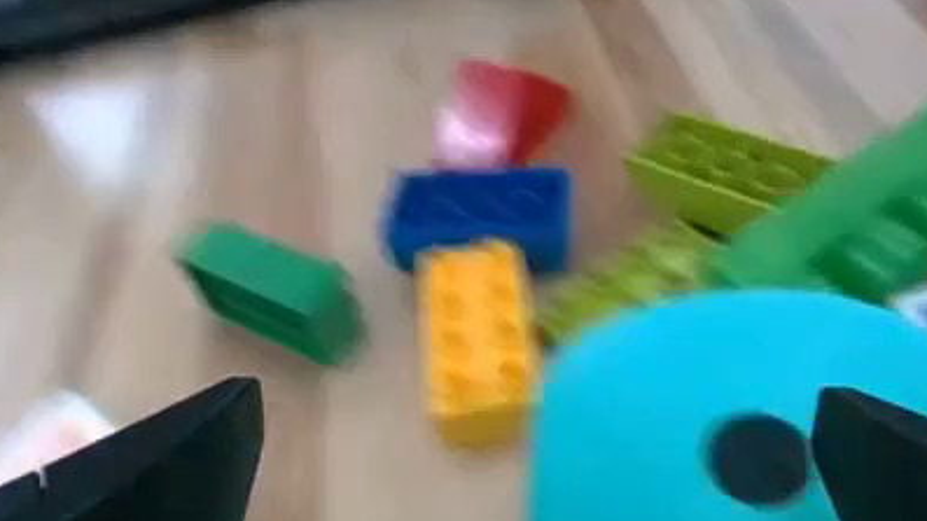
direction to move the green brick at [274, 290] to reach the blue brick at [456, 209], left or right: right
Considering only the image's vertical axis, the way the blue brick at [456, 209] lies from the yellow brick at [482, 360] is up.
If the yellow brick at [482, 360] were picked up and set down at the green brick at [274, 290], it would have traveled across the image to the left.
